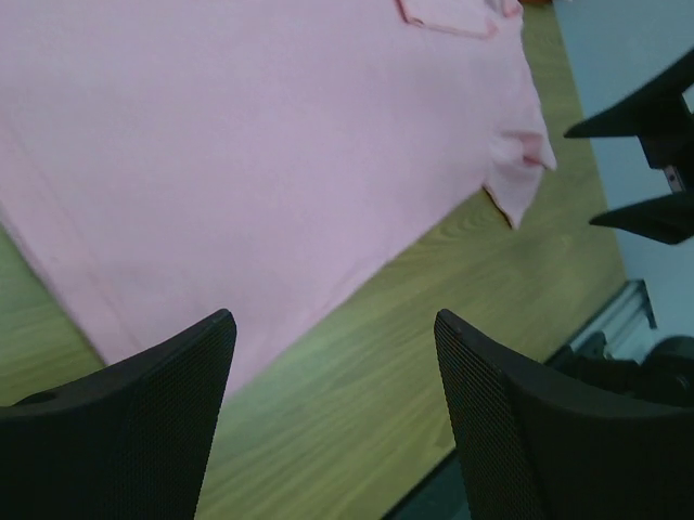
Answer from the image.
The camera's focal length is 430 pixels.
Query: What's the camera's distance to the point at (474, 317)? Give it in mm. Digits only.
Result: 426
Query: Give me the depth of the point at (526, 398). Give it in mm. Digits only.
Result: 73
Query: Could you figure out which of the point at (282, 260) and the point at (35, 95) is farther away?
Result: point at (282, 260)
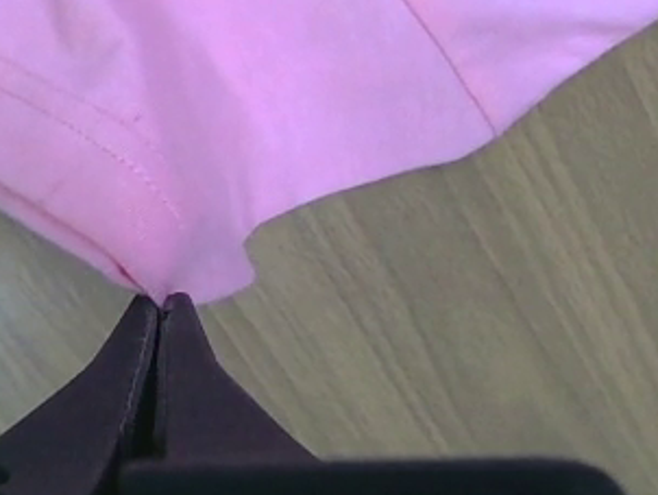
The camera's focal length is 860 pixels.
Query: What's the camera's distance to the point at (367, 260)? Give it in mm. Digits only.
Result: 267
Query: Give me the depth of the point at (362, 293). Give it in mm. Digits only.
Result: 270
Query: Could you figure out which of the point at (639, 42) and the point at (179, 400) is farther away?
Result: point at (639, 42)
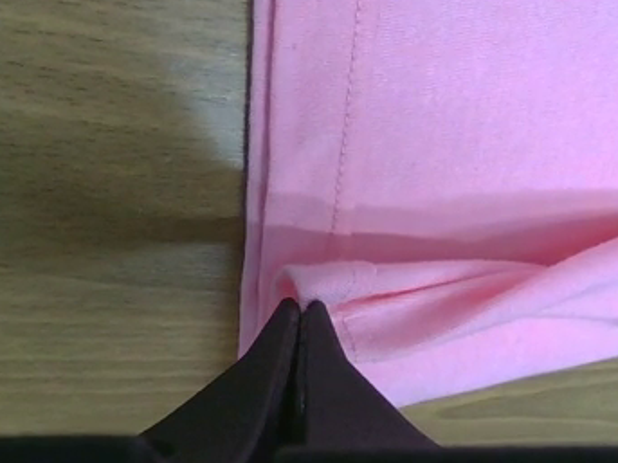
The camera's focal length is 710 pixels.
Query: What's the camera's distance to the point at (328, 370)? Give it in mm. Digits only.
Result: 102
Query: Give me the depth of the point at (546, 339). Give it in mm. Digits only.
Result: 216
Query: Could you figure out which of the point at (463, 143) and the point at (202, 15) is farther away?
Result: point at (463, 143)
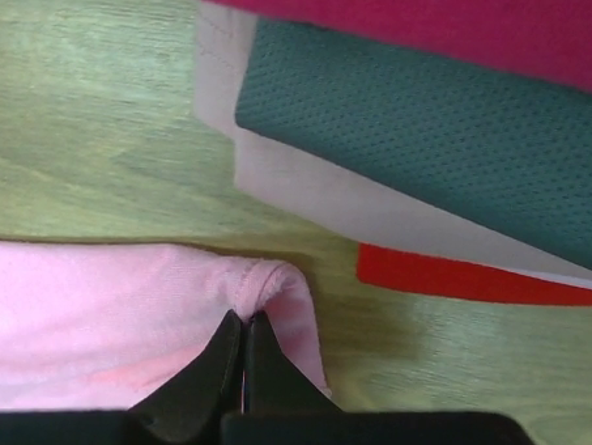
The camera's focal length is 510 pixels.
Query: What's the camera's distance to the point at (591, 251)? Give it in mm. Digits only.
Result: 86
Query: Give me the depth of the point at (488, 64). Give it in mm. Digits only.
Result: 71
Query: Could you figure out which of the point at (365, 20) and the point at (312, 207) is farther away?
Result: point at (312, 207)
